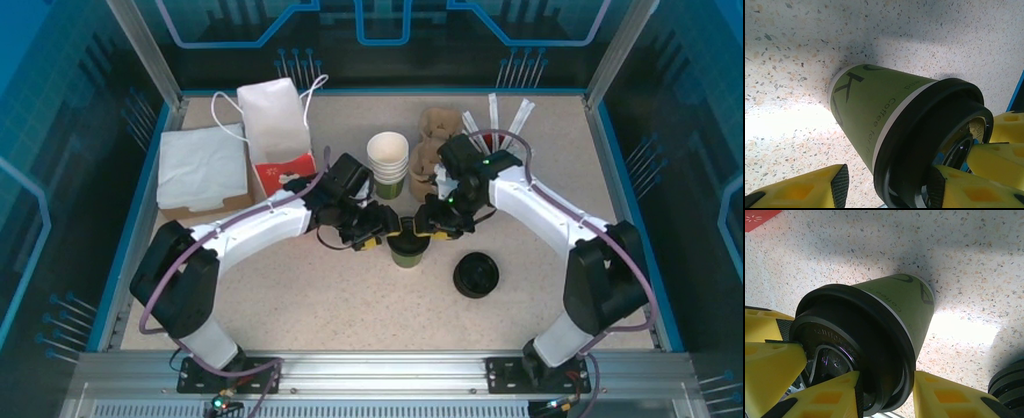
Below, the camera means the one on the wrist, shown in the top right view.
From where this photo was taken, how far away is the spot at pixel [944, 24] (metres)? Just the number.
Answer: 0.230
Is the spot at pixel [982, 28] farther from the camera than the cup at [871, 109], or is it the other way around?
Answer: spot at pixel [982, 28]
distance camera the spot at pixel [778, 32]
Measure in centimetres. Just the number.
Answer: 13.0
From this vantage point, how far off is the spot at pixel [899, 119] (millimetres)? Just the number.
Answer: 84
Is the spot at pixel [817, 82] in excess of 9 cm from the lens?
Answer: Yes.
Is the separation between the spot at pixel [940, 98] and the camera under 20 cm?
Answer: Yes.
